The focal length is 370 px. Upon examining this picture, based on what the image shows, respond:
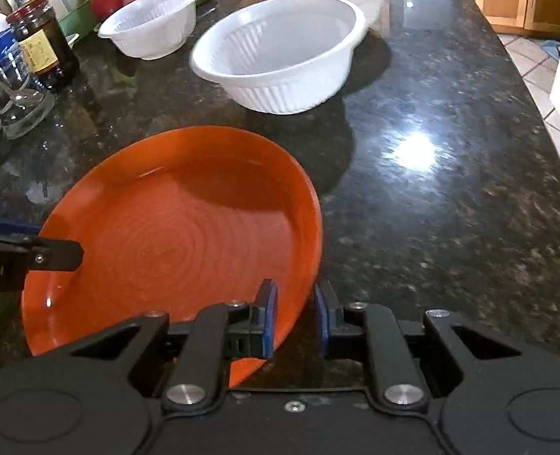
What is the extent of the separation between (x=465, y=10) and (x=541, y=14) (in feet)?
8.398

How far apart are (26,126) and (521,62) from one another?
2.599 metres

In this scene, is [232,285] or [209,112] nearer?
[232,285]

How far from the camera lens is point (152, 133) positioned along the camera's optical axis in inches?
11.68

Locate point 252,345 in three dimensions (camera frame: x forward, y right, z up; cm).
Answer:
(9.6, -0.7, -3.2)

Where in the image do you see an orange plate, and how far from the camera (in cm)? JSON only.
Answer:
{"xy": [184, 229], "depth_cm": 20.0}

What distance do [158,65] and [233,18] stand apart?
146 mm

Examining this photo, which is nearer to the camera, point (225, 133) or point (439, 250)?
point (439, 250)

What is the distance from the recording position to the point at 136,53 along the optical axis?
372 millimetres

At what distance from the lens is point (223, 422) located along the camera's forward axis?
5.3cm

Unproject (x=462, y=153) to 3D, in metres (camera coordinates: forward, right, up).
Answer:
(0.218, 0.119, 0.047)

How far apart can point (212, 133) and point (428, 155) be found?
139 millimetres

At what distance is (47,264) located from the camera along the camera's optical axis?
0.569ft

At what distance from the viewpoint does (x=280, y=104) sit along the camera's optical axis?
0.242 m

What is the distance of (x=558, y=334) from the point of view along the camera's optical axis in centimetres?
13.9

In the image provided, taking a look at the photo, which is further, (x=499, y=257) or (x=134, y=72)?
(x=134, y=72)

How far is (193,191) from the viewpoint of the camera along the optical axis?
0.710 feet

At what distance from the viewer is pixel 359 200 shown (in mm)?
212
